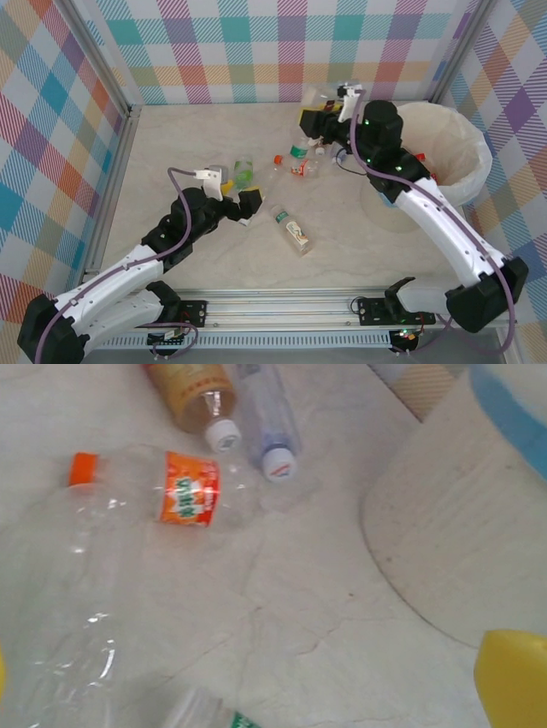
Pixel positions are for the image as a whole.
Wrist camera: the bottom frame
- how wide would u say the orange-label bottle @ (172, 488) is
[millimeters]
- 42mm
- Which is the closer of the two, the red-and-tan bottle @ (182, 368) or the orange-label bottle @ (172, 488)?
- The orange-label bottle
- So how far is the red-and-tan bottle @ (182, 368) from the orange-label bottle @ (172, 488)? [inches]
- 6.1in
